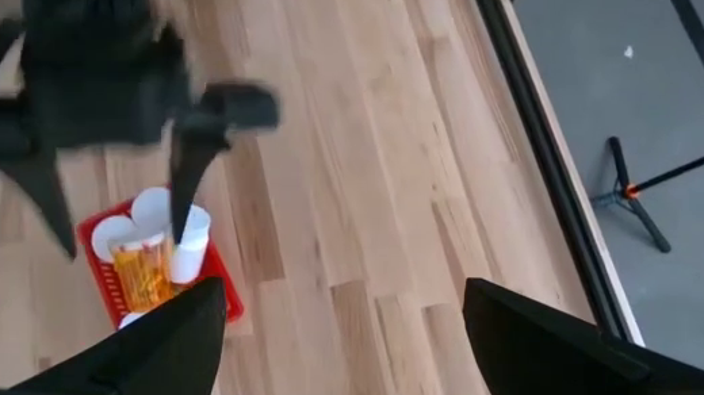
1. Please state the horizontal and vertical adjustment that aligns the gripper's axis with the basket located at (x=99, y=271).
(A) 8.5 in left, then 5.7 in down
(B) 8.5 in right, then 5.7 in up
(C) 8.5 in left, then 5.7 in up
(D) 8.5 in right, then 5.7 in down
(A) 8.5 in left, then 5.7 in down
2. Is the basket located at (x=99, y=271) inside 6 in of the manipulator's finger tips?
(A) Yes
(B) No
(B) No
